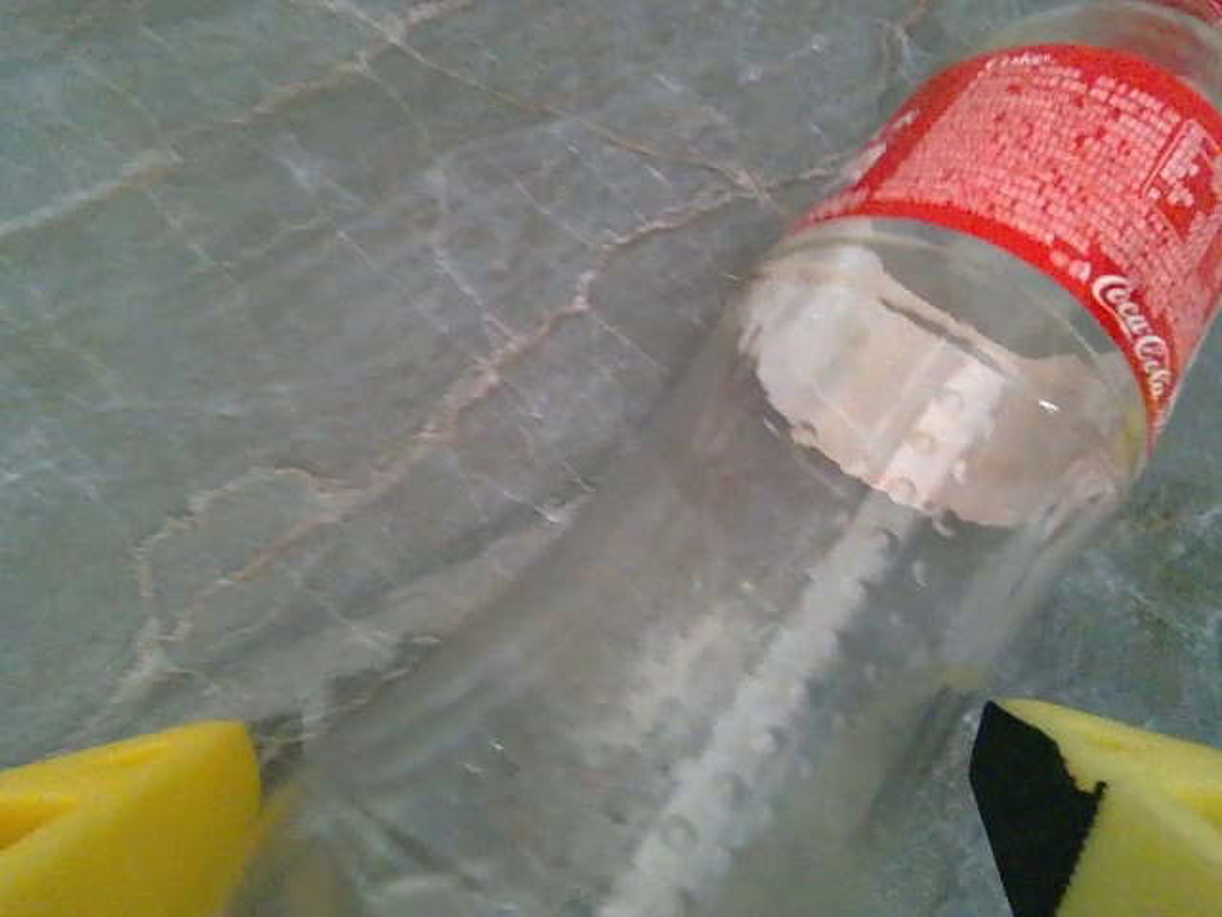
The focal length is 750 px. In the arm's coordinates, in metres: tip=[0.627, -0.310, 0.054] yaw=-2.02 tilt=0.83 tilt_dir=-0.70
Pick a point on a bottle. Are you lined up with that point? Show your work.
Bottle: at (1016, 234)
Going straight down, the gripper lands at: (567, 737)
Gap right in the image ~ 0.043 m
Gap up in the image ~ 0.058 m
Image right, in the arm's axes = (cos(yaw), sin(yaw)) = (cos(-2.02), sin(-2.02)) = (-0.434, -0.901)
Image up, in the arm's axes = (-sin(yaw), cos(yaw)) = (0.901, -0.434)
Move = gap right * image right + gap up * image up = 0.043 * (-0.434, -0.901) + 0.058 * (0.901, -0.434) = (0.034, -0.064) m
Goal = tip + move = (0.627, -0.310) + (0.034, -0.064) = (0.661, -0.374) m
Length of the move = sqrt(0.034**2 + (-0.064)**2) = 0.072 m
Lined up (within 0.02 m)? 0.072 >= 0.02, so no
